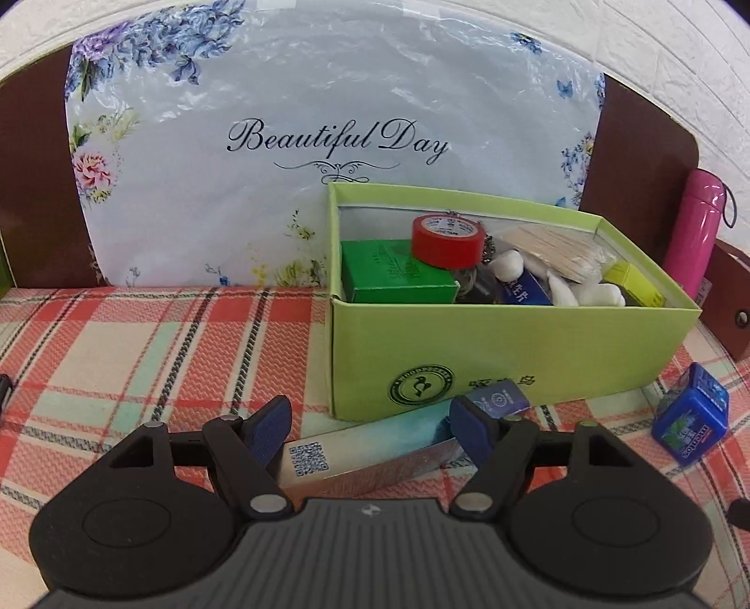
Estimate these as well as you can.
Of the green carton seen at [394, 274] and the lime-green cardboard box seen at [492, 356], the lower depth value goes to the lime-green cardboard box.
The width of the red tape roll seen at [446, 240] is 46 millimetres.
The depth of the red tape roll seen at [446, 240] is 197 millimetres.
